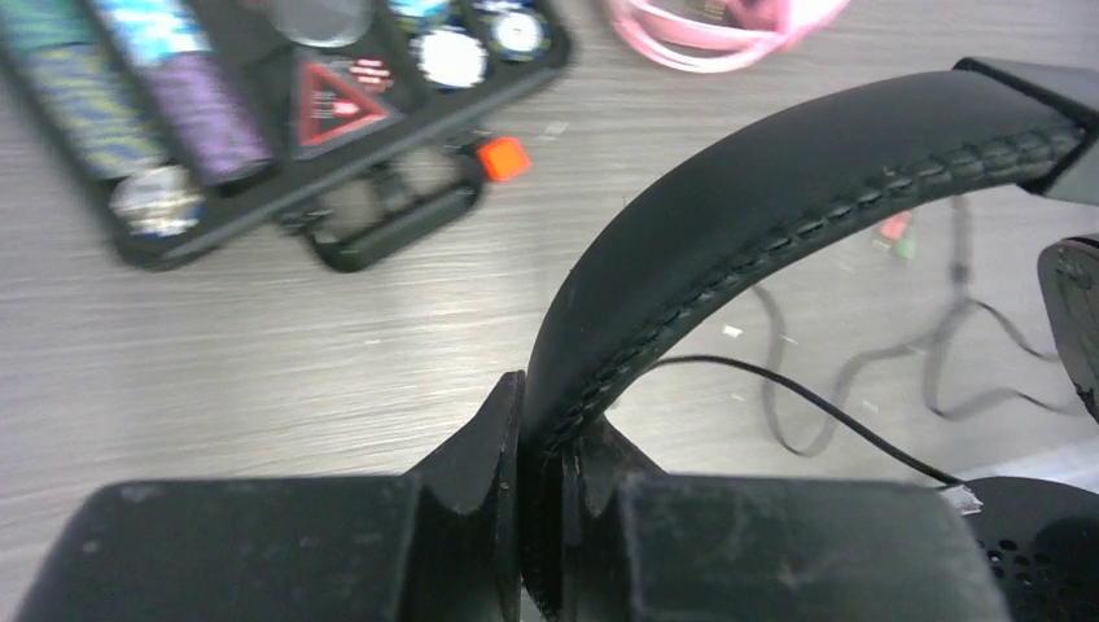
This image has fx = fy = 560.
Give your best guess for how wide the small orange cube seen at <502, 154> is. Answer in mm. 33mm wide.
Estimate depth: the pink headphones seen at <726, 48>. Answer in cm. 45.6cm, roughly.
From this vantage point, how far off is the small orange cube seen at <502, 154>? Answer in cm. Roughly 42.2cm from the viewpoint.
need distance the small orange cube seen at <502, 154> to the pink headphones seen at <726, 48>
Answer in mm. They're about 208mm apart.
